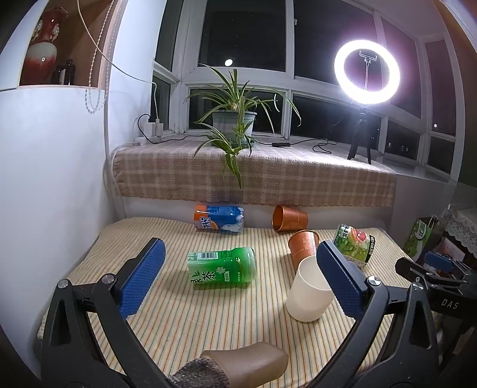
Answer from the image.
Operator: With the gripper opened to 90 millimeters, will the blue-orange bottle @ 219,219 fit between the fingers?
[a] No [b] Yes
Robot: b
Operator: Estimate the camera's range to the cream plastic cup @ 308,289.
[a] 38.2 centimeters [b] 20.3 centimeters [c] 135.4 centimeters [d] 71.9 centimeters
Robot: b
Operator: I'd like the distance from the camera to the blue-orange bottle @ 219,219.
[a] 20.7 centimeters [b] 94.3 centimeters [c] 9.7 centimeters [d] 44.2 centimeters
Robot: d
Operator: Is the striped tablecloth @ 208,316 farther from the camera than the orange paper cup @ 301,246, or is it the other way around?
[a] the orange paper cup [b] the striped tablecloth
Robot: a
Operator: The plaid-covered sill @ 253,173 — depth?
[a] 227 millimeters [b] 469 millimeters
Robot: b
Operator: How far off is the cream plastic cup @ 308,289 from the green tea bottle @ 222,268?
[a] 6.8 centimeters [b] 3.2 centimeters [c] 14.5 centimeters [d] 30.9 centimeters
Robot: c
